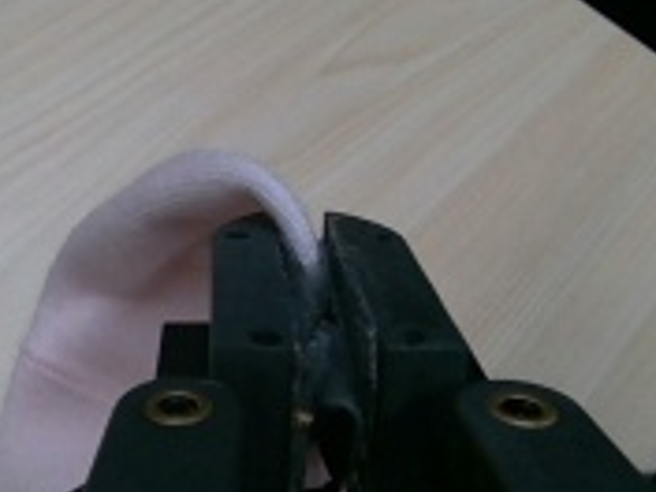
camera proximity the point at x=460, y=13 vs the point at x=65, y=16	the point at x=65, y=16
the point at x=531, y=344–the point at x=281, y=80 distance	135 mm
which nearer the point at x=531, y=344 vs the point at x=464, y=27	the point at x=531, y=344
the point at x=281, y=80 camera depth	316 mm
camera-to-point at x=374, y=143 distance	313 mm
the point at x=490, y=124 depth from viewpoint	336 mm
